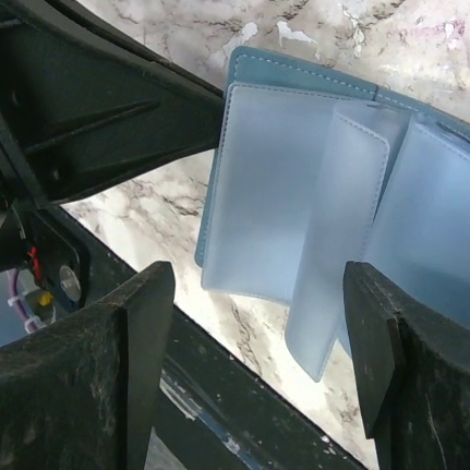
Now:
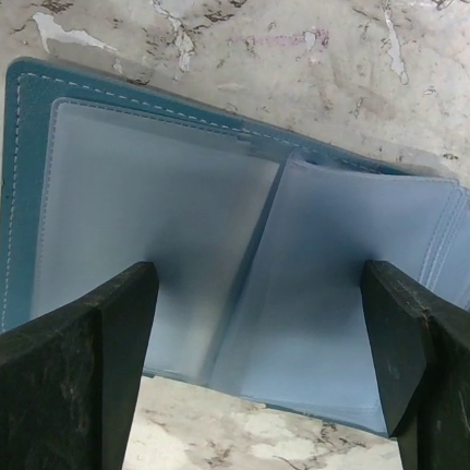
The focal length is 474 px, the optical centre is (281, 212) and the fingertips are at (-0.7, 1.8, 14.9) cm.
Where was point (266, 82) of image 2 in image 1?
[412, 65]
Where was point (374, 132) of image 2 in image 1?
out of view
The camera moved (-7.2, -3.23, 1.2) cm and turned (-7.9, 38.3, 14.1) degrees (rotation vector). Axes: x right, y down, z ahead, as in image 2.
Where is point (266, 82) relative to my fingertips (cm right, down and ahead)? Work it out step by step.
Match in image 1: (412, 65)
Lens distortion: small
Corrected for the turn = (412, 65) rotated by (7.9, -38.3, -14.1) degrees = (25, -15)
Parallax in x = 25 - 266 = -241 px
Pixels from centre = 25 - 281 = -256 px
Depth = (focal length * move right - pixels from centre * move ahead) / parallax = (474 * (-7.2) - (-256) * 1.2) / (-241) = (-3412.8 - (-307.2)) / (-241) = -3105.6 / (-241) = 12.9 cm
Right of the camera = (x - centre x) * depth / focal length = (266 - 281) * 12.9 / 474 = -0.4 cm
Down from the camera = (y - centre y) * depth / focal length = (82 - 212) * 12.9 / 474 = -3.5 cm
From the fingertips = (right, down, depth) - fingertips = (-0.4, -3.5, 12.9) - (-0.7, 1.8, 14.9) = (0.3, -5.3, -2.0) cm
Between the fingers? no
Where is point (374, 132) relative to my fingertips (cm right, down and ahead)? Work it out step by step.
Match in image 1: out of view, so can't triangulate
Estimated depth: about 13.7 cm
Right of the camera = (x - centre x) * depth / focal length = (374 - 281) * 13.7 / 474 = 2.7 cm
Down from the camera = (y - centre y) * depth / focal length = (132 - 212) * 13.7 / 474 = -2.3 cm
From the fingertips = (right, down, depth) - fingertips = (2.7, -2.3, 13.7) - (-0.7, 1.8, 14.9) = (3.4, -4.1, -1.2) cm
Between the fingers? no
